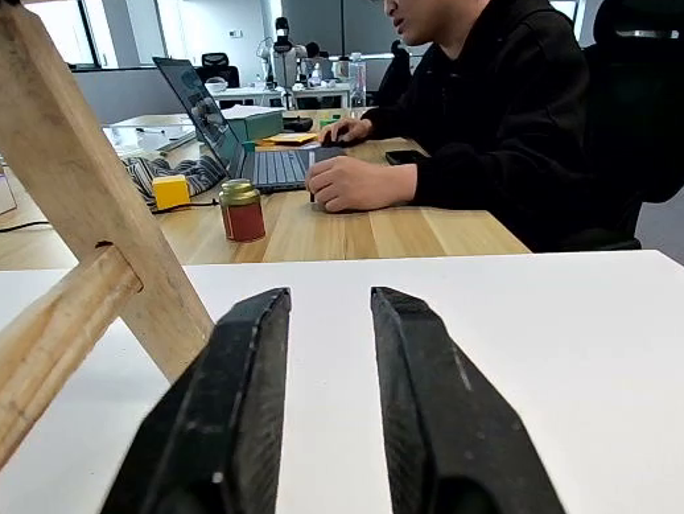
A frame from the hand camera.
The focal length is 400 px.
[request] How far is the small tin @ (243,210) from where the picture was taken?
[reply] 51.2 centimeters
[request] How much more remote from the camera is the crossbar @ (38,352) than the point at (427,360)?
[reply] 4.7 centimeters
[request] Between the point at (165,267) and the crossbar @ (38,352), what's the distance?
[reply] 6.1 centimeters
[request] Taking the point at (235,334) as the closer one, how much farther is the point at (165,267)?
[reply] 9.8 centimeters
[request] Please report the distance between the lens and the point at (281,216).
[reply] 62.4 centimeters
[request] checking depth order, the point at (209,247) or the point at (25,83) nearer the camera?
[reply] the point at (25,83)
